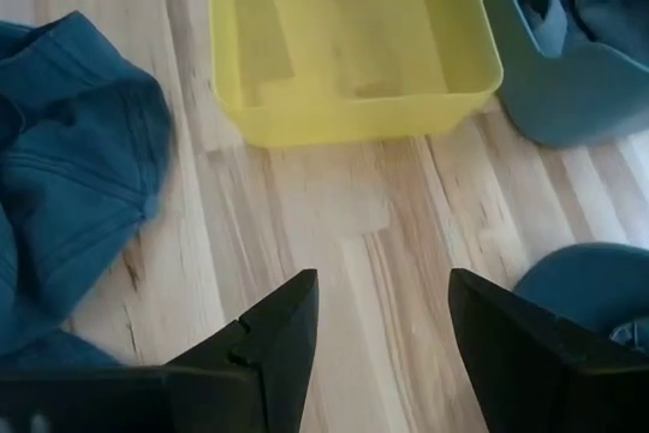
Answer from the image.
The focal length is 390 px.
In the wrist-mounted camera's picture, how far above or below the tool's aim does the dark blue denim hat appear?
up: 2.3 centimetres

How far must the end effector move forward until its tips are level with the dark blue denim hat?
around 16.6 centimetres

How much should the hand move in the plane at right angles to the fingers to point right at the shallow yellow bin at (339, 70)?
left: 2.2 centimetres, up: 5.6 centimetres

